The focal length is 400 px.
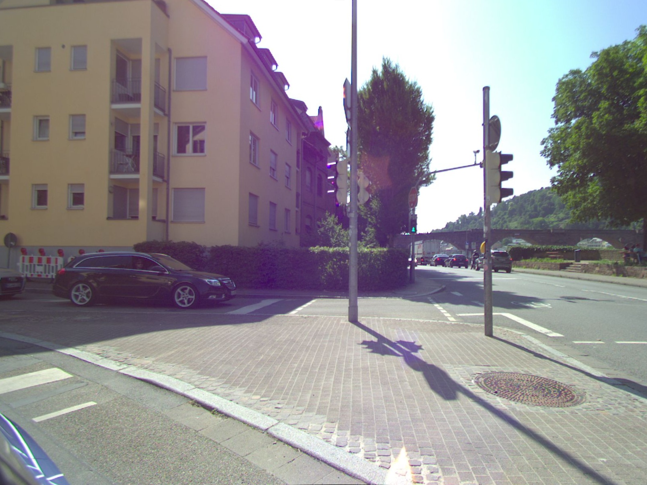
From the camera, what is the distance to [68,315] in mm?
8850

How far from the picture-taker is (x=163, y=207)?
58.0 ft

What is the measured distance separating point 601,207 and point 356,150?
30.0 m

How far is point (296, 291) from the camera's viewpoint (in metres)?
15.3

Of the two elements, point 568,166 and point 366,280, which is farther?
point 568,166

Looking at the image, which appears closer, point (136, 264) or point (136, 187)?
point (136, 264)

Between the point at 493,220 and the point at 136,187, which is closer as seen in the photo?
the point at 493,220

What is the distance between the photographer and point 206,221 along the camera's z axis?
17.3 m

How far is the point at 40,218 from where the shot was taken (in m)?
17.1

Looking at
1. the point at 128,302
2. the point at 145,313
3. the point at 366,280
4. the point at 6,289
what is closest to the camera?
the point at 145,313

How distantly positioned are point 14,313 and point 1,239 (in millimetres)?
10211

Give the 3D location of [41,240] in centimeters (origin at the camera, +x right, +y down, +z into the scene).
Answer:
(-1150, -9, 1704)

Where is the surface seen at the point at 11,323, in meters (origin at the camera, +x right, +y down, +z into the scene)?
(-5.87, 1.48, 7.91)

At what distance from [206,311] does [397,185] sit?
38.5 ft

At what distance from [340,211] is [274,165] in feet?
60.4

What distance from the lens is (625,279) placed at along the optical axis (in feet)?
68.9

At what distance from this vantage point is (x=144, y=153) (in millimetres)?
16412

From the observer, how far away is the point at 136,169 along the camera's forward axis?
1658cm

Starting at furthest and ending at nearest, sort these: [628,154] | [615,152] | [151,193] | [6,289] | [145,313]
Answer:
[628,154], [615,152], [151,193], [6,289], [145,313]

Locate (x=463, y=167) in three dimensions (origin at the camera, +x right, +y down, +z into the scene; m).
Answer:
(5.91, -3.10, 16.77)

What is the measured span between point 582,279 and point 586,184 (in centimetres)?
986

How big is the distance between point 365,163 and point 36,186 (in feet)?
46.6

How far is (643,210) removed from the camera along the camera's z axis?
85.8 ft
